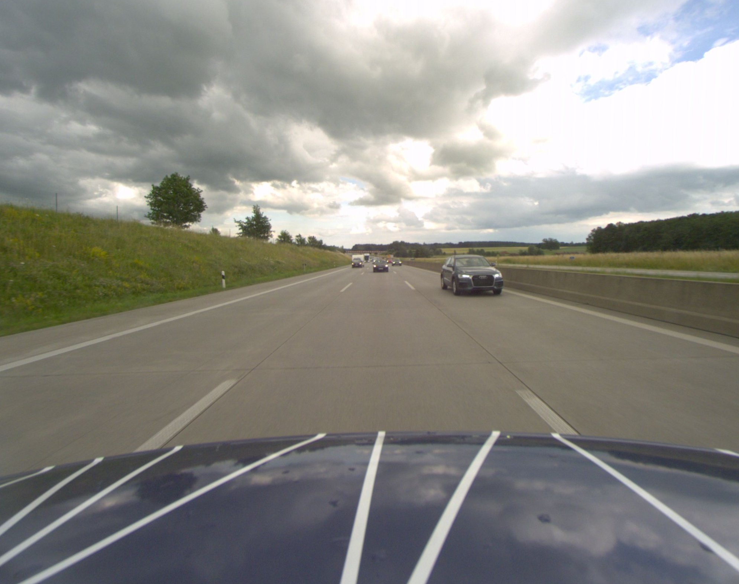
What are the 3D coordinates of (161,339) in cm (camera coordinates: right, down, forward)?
(-464, 103, 790)

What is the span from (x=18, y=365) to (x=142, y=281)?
555 inches

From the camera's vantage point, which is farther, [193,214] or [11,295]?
[193,214]

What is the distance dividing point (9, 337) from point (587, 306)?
14856 millimetres

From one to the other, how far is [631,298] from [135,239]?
97.1 ft

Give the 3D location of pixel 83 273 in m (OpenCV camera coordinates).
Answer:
(-13.01, -0.90, 15.96)

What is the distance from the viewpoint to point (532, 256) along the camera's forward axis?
62.7 m

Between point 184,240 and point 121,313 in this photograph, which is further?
point 184,240

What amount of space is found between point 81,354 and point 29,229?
57.6ft

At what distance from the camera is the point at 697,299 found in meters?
6.27

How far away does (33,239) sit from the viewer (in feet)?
57.4

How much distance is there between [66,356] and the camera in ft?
22.0

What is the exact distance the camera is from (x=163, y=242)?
28.2m

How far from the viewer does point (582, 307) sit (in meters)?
9.76

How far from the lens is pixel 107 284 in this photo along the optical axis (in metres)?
16.3

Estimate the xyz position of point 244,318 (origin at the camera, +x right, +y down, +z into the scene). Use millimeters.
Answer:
(-3635, 743, 10185)

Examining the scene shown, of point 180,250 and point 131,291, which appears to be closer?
point 131,291

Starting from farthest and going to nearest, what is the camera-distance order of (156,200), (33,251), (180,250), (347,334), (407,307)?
(156,200) → (180,250) → (33,251) → (407,307) → (347,334)

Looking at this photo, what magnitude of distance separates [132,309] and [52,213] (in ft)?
52.3

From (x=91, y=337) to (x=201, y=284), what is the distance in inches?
622

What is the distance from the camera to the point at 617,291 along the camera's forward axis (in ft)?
27.8

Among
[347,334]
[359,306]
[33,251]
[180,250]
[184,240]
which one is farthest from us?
[184,240]

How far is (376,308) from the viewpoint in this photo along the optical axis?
11.2 meters
